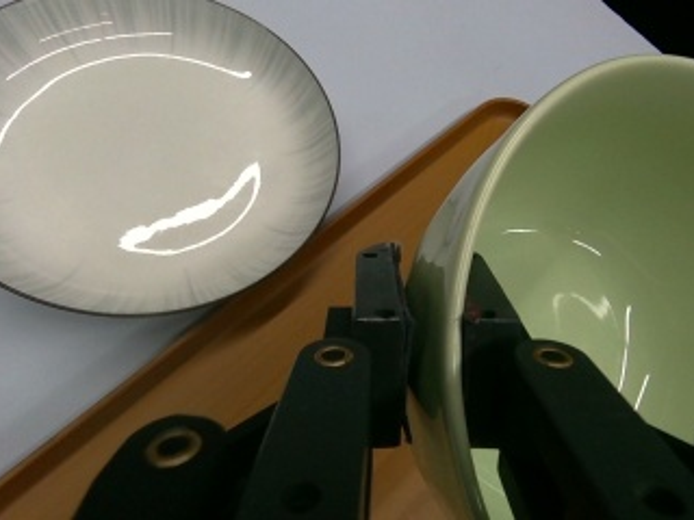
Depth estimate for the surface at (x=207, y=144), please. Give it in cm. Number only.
25

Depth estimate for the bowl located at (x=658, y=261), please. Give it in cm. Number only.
16

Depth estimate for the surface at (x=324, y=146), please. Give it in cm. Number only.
25

